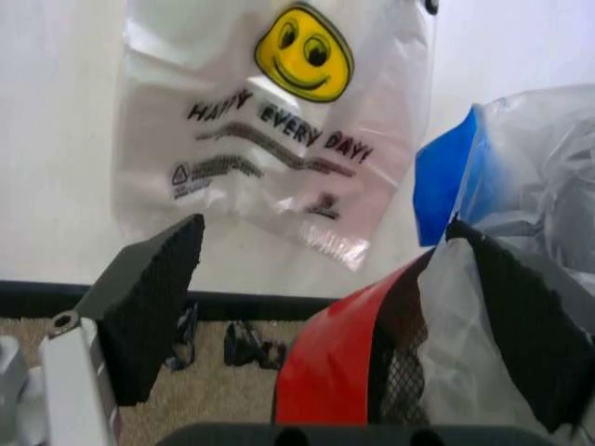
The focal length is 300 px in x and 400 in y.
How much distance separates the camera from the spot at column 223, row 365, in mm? I'd say 473 mm.
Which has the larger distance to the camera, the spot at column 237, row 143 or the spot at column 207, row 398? The spot at column 207, row 398 is farther.
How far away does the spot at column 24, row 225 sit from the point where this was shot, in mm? It's about 322 mm away.
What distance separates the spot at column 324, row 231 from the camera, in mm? Somewhere near 398 mm.
